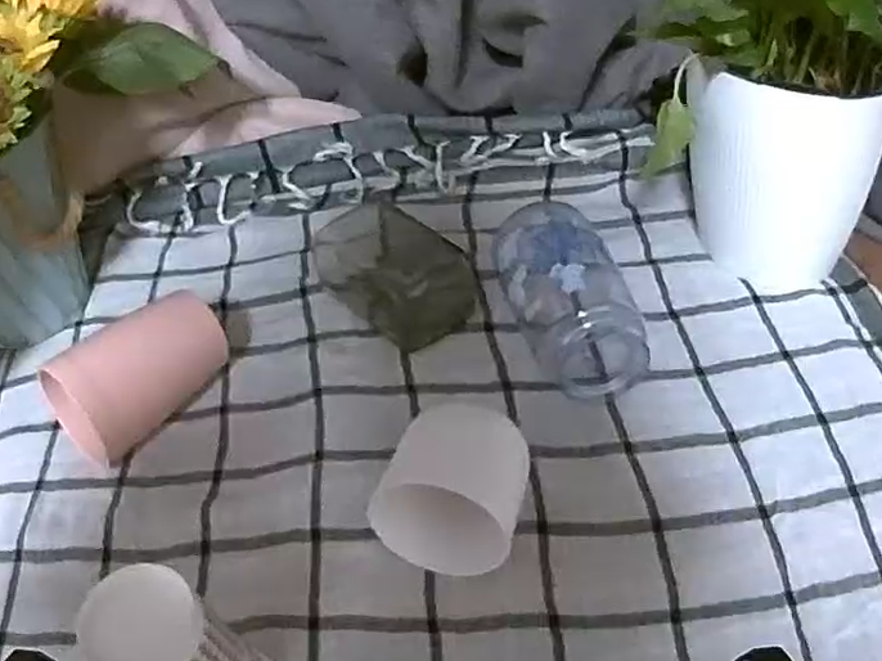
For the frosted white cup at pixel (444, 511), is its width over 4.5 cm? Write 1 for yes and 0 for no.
1
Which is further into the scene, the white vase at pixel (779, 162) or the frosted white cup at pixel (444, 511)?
Comparing how far the white vase at pixel (779, 162) and the frosted white cup at pixel (444, 511) are from the camera, the farther is the white vase.
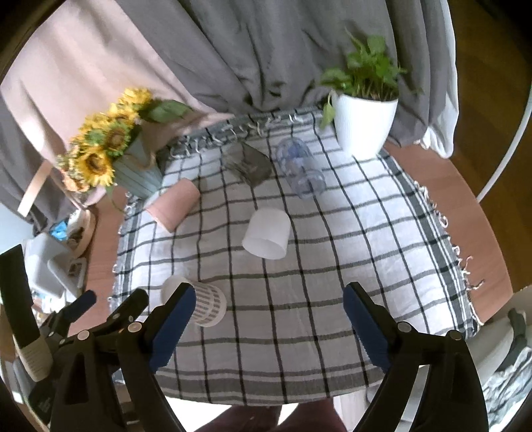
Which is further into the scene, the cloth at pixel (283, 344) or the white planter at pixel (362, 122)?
Comparing how far the cloth at pixel (283, 344) and the white planter at pixel (362, 122) are from the camera, the farther is the white planter.
